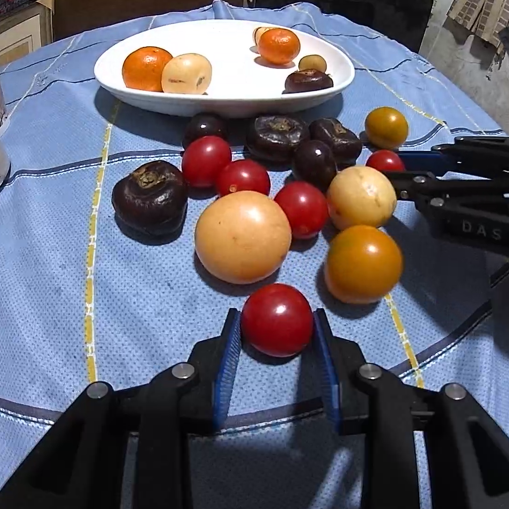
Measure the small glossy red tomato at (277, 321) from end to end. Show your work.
Real span ≈ 3.1 cm
Edge pixels: (277, 283), (277, 357)
Apparent span = 357 − 283 = 74 px
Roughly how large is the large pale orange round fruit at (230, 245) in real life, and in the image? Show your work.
Real span ≈ 4.3 cm
Edge pixels: (202, 265), (282, 211)
Apparent span = √((282 − 202)² + (265 − 211)²) = 97 px
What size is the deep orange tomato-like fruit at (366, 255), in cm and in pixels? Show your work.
Real span ≈ 3.8 cm
Edge pixels: (353, 304), (374, 227)
Apparent span = √((374 − 353)² + (304 − 227)²) = 80 px
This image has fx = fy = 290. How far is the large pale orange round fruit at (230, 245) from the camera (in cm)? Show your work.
Depth = focal length × real span ÷ apparent span = 290 × 4.3 ÷ 97 = 12.9 cm
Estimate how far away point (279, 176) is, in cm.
18.0
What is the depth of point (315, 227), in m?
0.14
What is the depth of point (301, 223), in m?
0.14
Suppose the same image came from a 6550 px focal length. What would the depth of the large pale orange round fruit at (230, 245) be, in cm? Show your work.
Depth = focal length × real span ÷ apparent span = 6550 × 4.3 ÷ 97 = 290.4 cm
